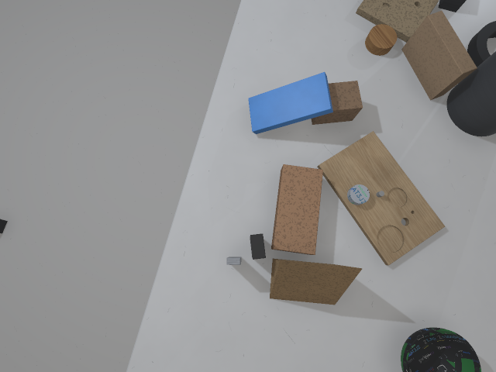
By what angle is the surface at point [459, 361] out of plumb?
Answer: About 29 degrees
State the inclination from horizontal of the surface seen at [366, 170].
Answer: About 0 degrees
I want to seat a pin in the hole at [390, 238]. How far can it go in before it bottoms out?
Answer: About 0.005 m
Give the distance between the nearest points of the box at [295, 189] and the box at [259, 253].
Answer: About 0.015 m
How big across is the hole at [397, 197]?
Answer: About 0.033 m
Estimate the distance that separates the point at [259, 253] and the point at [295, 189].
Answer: About 0.121 m
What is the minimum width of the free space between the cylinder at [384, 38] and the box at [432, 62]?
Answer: About 0.018 m
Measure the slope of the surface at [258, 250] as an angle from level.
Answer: About 0 degrees
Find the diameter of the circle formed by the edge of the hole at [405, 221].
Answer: About 0.013 m
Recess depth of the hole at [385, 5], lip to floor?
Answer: About 0.004 m
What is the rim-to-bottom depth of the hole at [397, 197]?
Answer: About 0.004 m
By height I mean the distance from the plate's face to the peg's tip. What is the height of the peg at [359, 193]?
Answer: About 0.015 m
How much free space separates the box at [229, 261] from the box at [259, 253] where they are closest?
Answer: About 0.017 m
